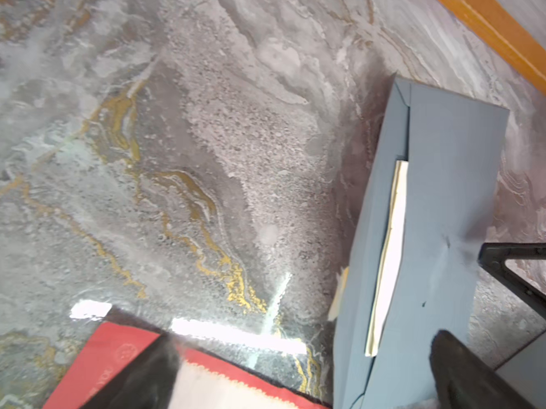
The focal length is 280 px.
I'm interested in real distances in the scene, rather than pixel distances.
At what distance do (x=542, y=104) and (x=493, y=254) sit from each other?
5.12 inches

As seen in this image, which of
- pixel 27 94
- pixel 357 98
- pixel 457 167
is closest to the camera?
pixel 27 94

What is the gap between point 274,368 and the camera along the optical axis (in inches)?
7.10

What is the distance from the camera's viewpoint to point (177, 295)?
0.159 meters

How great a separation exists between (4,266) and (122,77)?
0.094m

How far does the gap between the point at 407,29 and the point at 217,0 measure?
11.4cm

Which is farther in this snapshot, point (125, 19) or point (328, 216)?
point (328, 216)

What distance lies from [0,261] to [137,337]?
0.067 m

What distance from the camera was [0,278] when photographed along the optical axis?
13.9 cm

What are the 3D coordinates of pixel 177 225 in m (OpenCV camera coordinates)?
(-0.048, 0.010, 0.152)

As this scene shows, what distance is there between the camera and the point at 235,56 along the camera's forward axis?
142 millimetres

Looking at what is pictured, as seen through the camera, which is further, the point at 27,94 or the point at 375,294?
the point at 375,294

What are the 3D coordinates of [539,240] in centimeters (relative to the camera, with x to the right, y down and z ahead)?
(23.9, 3.1, 22.3)

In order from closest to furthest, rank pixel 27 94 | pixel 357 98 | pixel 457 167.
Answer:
1. pixel 27 94
2. pixel 357 98
3. pixel 457 167

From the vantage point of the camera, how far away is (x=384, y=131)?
16.6cm

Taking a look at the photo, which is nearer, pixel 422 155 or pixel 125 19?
pixel 125 19

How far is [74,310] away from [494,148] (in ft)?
0.917

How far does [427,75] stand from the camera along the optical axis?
0.554ft

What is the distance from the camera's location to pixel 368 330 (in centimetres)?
19.1

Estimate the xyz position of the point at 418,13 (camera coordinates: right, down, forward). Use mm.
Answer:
(92, -114, 160)

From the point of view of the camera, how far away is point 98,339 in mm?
152

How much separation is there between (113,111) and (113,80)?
0.043ft

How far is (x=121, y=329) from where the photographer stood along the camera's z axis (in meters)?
0.152
